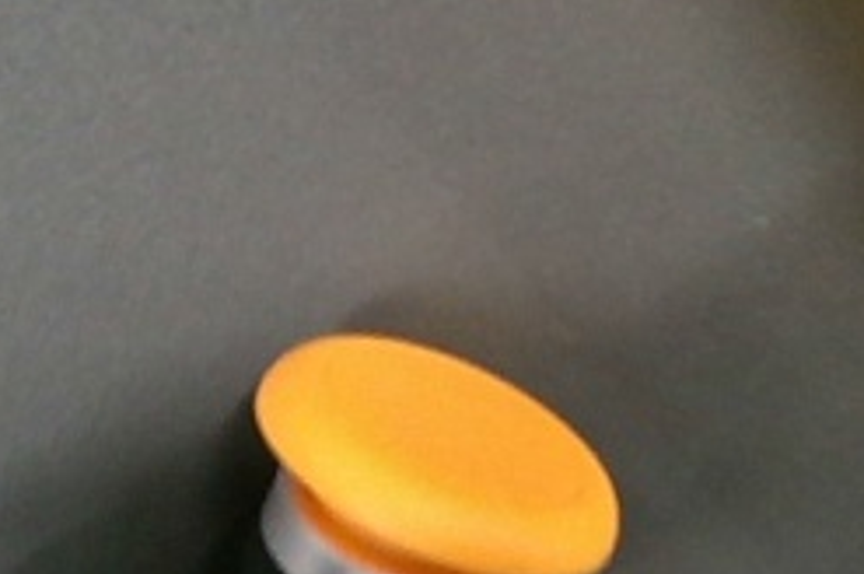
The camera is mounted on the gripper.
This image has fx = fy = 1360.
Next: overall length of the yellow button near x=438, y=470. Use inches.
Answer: 1.6 in
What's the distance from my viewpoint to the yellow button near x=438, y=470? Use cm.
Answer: 13.6 cm
